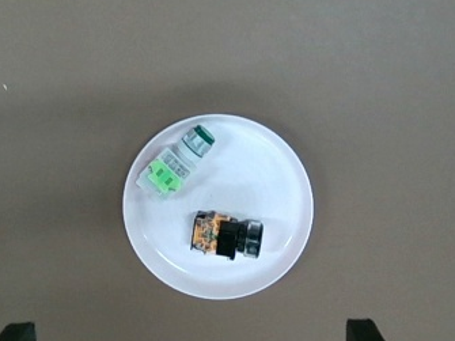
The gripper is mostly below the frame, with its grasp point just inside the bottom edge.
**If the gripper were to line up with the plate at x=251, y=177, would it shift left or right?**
right

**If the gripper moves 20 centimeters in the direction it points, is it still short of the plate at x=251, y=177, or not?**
Yes.

